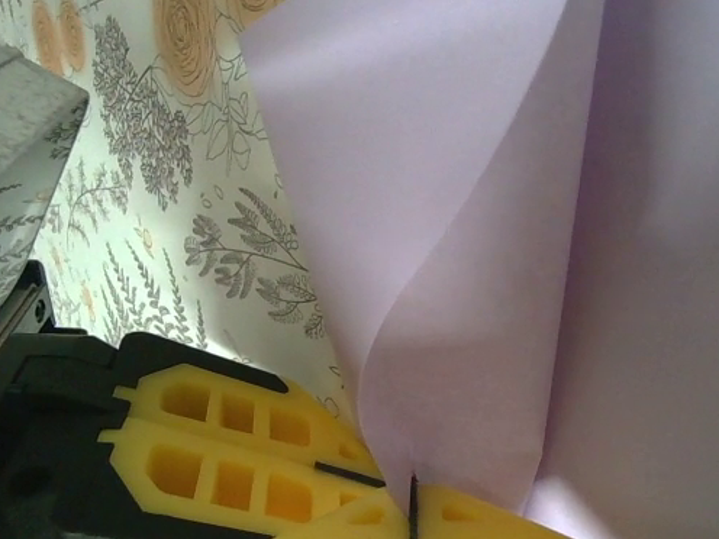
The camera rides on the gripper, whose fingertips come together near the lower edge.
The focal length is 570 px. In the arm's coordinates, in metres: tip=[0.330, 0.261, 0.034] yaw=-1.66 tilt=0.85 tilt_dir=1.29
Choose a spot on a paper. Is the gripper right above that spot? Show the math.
Paper: at (422, 80)
Going straight down, the gripper lands at: (453, 488)
Error right in the picture ≈ -0.017 m
Error up in the picture ≈ 0.069 m
Picture right, in the arm's axes = (cos(yaw), sin(yaw)) = (cos(-1.66), sin(-1.66)) = (-0.089, -0.996)
Picture up, in the arm's axes = (-sin(yaw), cos(yaw)) = (0.996, -0.089)
Move = error right * picture right + error up * picture up = -0.017 * (-0.089, -0.996) + 0.069 * (0.996, -0.089) = (0.070, 0.011) m
New position = tip + move = (0.330, 0.261) + (0.070, 0.011) = (0.400, 0.272) m
Length of the move = sqrt(0.070^2 + 0.011^2) = 0.071 m
Lined up (within 0.02 m)? 0.071 >= 0.02, so no
